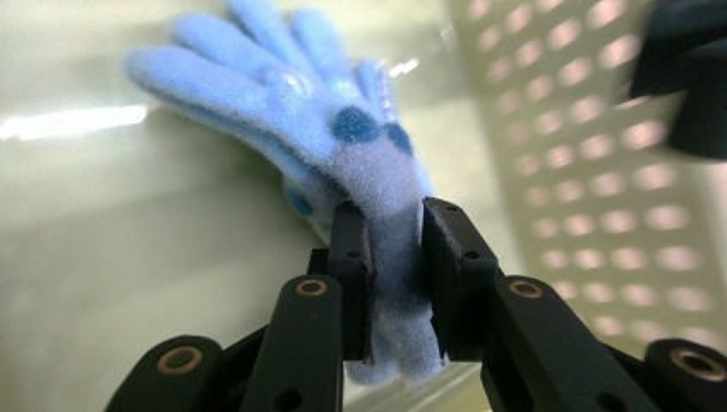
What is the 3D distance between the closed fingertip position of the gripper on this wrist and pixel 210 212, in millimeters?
67

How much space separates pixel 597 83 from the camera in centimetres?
13.6

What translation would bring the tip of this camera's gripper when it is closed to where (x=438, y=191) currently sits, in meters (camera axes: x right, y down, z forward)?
(0.025, -0.014, 0.060)

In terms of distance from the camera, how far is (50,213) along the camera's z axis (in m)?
0.111

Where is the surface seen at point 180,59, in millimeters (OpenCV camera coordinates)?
(-42, -34, 85)

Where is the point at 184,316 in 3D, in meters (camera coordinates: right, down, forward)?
(-0.060, 0.037, 0.125)

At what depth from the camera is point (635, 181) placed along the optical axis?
0.135 m

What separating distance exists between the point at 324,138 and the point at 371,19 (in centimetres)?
11.0

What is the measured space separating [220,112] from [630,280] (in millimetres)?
159

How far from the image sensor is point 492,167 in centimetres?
18.4

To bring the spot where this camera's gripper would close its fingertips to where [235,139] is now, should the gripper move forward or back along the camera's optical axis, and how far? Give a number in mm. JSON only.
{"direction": "forward", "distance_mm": 24}

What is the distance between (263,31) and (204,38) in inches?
0.80

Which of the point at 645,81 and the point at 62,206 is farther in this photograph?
the point at 62,206

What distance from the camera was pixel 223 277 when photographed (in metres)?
0.131

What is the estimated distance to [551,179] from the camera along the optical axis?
16.1 cm

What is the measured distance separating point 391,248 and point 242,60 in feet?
0.197

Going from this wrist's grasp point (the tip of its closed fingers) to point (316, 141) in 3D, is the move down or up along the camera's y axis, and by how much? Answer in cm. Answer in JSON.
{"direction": "up", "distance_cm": 2.2}

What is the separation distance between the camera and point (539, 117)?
158 millimetres

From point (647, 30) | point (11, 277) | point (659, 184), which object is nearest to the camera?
point (647, 30)

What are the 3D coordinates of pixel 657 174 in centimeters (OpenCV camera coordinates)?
(10.2, -1.1, 12.8)

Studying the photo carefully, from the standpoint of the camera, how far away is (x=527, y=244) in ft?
0.591

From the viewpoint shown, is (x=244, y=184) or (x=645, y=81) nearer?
(x=645, y=81)

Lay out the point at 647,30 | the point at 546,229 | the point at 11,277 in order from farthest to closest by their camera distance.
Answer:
the point at 546,229
the point at 11,277
the point at 647,30

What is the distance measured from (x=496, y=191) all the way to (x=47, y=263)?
0.179 m

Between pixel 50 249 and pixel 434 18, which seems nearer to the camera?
pixel 50 249

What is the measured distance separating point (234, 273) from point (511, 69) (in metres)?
0.143

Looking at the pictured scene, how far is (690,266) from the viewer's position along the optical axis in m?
0.128
